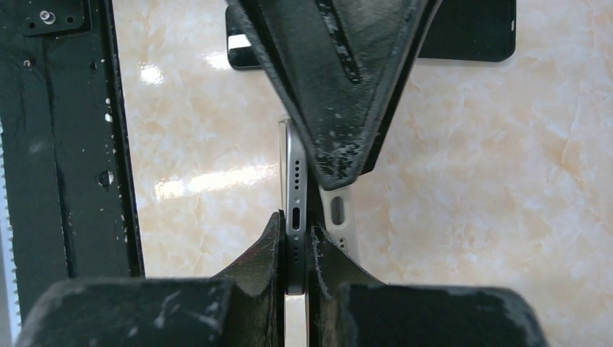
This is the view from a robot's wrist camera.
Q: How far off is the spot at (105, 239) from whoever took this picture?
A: 324 millimeters.
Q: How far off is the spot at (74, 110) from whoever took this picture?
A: 329 millimeters.
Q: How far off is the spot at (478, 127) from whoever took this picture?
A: 327 millimeters.
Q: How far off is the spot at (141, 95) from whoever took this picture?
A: 334 millimeters.
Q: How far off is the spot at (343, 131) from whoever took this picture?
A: 99 millimeters.
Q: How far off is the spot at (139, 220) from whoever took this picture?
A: 327 millimeters.
